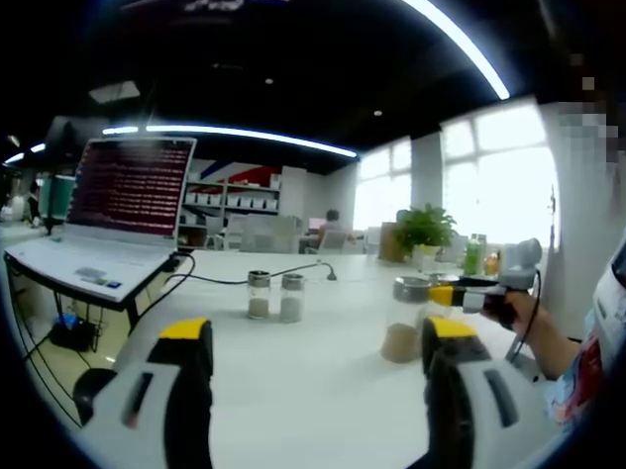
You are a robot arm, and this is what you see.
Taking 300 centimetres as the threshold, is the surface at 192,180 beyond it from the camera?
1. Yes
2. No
1. Yes
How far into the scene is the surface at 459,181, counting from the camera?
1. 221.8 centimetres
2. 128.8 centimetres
1. 221.8 centimetres
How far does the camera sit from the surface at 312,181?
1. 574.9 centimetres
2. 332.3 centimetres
1. 574.9 centimetres
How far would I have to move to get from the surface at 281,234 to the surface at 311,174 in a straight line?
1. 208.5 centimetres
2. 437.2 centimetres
2. 437.2 centimetres
